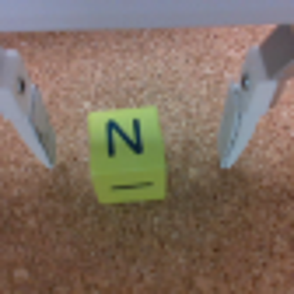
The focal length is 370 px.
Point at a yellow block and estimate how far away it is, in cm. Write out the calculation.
Pixel: (127, 162)
Edges: (122, 109), (132, 200)
Apparent size = √((132 − 122)² + (200 − 109)²) = 92 px
True size ≈ 4.5 cm
Distance = focal length × true size ÷ apparent size = 370 × 4.5 ÷ 92 = 18.1 cm
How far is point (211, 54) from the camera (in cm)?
24.6
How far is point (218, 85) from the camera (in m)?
0.231
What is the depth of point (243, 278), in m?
0.171
